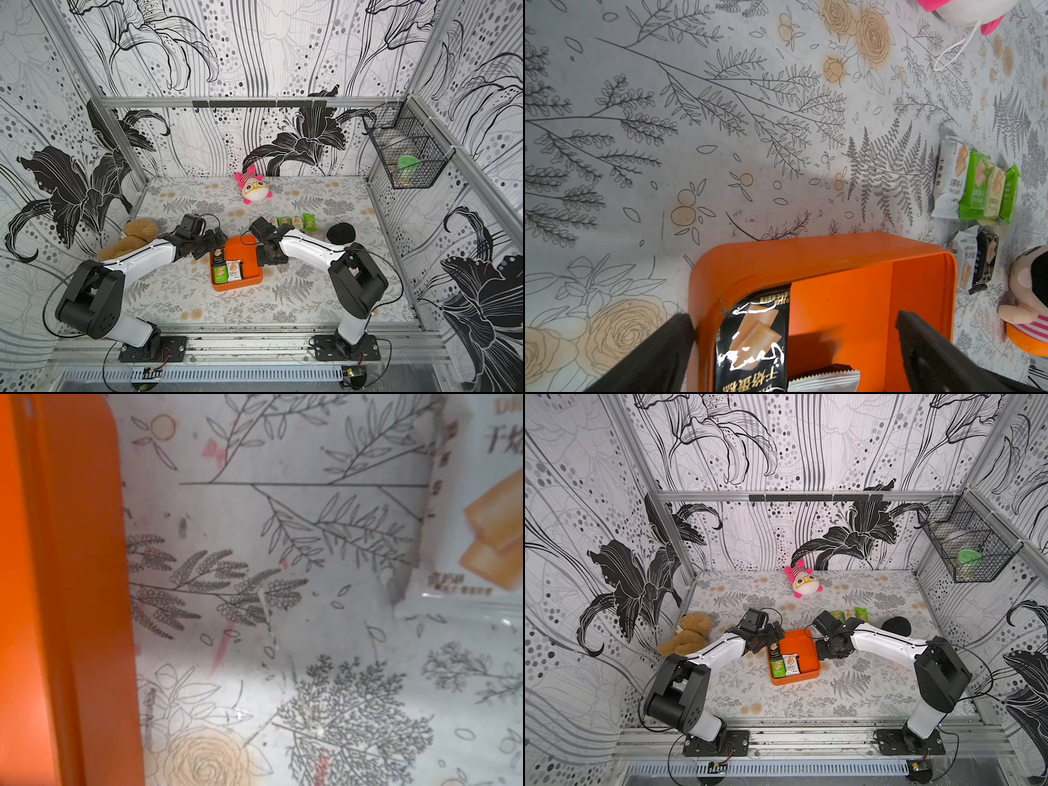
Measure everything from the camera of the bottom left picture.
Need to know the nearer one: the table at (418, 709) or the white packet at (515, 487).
the white packet

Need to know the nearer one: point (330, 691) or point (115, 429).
point (115, 429)

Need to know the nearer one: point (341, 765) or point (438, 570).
point (438, 570)

